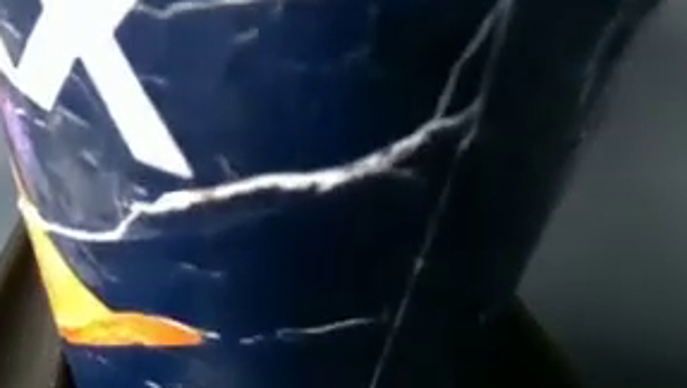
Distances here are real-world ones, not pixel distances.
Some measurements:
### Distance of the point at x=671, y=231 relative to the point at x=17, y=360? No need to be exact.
Straight-line distance, the point at x=17, y=360 to the point at x=671, y=231: 7 in.

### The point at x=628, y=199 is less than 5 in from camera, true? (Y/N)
N

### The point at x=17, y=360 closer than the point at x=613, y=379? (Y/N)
Y

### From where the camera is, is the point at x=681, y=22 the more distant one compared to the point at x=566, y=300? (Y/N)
Y

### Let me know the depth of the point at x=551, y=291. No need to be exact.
The point at x=551, y=291 appears at a camera distance of 8 in.

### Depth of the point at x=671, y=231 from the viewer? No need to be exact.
From where the picture was taken, the point at x=671, y=231 is about 9 in away.

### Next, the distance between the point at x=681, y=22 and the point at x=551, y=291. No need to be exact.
The real-world distance between the point at x=681, y=22 and the point at x=551, y=291 is approximately 5 in.

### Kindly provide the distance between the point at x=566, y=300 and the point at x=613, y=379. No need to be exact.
distance from the point at x=566, y=300 to the point at x=613, y=379 is roughly 1 in

